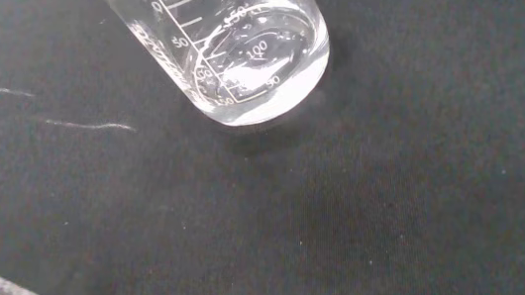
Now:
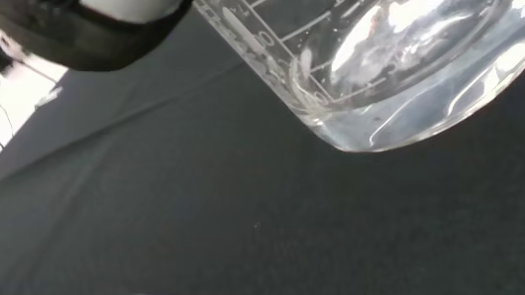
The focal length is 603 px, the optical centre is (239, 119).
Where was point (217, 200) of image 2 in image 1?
[62, 1]
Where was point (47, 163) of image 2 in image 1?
out of view
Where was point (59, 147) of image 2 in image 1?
out of view
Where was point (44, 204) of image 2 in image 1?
out of view
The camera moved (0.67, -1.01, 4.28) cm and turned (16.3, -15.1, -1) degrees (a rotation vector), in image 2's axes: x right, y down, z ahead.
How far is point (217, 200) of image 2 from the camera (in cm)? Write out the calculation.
In image 1: (62, 1)
Lens distortion: small
Without the rotation = (62, 1) rotated by (-16.3, 15.1, 1) degrees = (229, 175)
Parallax in y = 175 − 200 = -25 px
Pixels from centre = 175 − 119 = 56 px
Depth = (focal length × move down − pixels from centre × move ahead) ÷ parallax = (603 × (-1.01) − 56 × 4.28) ÷ (-25) = (-609.03 − 239.68) ÷ (-25) = -848.71 ÷ (-25) = 33.9 cm
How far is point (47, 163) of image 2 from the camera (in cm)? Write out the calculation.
In image 1: out of view, so can't triangulate
Estimated depth ≈ 57.9 cm
